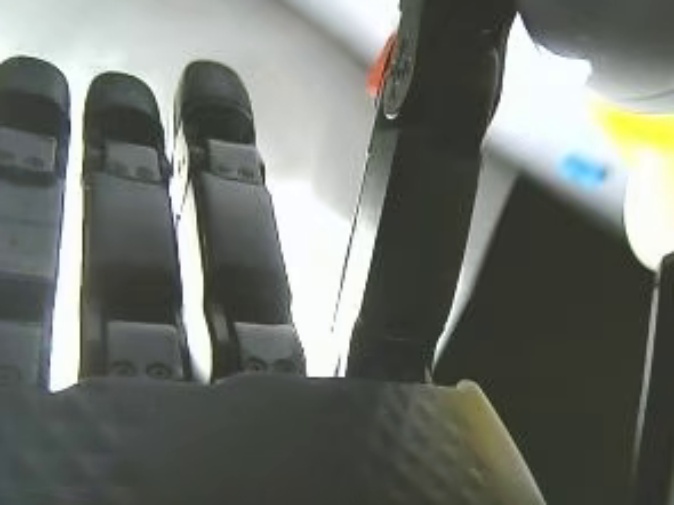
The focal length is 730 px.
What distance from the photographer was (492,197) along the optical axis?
619 mm

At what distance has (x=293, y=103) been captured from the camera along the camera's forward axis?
0.47m

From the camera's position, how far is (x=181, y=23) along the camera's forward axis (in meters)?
0.41

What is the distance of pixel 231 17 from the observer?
0.43 meters

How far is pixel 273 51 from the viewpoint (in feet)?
1.48

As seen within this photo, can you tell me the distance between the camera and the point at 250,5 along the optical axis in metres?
0.44

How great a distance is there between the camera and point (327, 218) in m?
0.50
